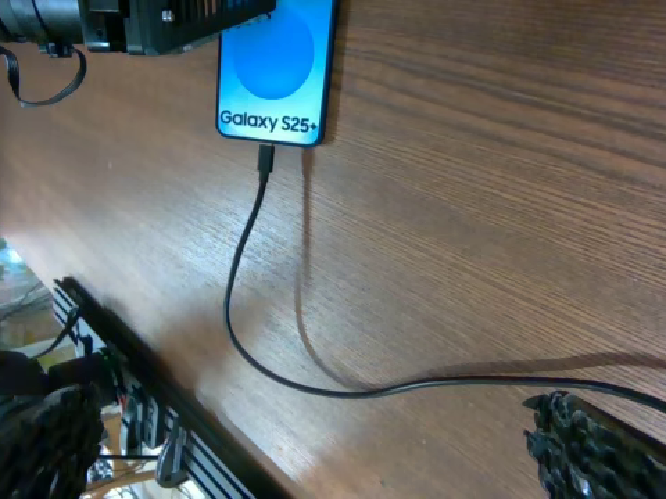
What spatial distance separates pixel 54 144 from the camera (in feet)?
1.971

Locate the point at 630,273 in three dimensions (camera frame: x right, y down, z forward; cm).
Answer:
(12.8, 1.1, 19.9)

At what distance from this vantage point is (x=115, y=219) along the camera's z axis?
0.508 metres

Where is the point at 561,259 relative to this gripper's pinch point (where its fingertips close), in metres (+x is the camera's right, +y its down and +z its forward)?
(0.112, -0.030, 0.121)

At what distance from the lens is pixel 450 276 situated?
0.253 meters

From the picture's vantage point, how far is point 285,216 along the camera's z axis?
32.9 cm

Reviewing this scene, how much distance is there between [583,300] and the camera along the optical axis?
0.696 ft

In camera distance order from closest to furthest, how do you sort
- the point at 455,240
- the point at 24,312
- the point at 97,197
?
1. the point at 455,240
2. the point at 97,197
3. the point at 24,312

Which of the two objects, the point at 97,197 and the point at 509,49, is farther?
the point at 97,197

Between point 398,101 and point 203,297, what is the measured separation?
25.6 cm

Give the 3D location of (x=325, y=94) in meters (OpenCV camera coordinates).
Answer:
(-0.005, -0.097, 0.283)

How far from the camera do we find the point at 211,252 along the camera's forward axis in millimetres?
395

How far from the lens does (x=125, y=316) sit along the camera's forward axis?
0.528 meters

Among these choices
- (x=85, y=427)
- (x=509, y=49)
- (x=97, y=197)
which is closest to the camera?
(x=85, y=427)

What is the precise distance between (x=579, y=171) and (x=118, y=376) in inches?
18.78

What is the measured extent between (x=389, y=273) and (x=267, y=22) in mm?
178

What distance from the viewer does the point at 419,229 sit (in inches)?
10.28

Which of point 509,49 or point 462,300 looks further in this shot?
point 462,300

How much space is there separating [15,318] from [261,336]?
2359 millimetres

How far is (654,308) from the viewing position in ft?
0.641

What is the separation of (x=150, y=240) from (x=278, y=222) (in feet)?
0.643

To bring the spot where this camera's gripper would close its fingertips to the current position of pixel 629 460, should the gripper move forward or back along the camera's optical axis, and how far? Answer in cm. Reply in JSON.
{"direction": "back", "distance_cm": 2.4}

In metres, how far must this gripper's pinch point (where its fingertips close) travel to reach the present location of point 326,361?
0.233

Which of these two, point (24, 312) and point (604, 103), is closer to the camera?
point (604, 103)

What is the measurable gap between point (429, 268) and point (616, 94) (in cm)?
12.0

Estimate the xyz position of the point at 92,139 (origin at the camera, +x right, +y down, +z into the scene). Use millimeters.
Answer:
(-287, -132, 521)

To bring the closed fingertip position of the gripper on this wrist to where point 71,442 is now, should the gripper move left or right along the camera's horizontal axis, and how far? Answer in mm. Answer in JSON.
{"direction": "left", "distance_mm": 47}
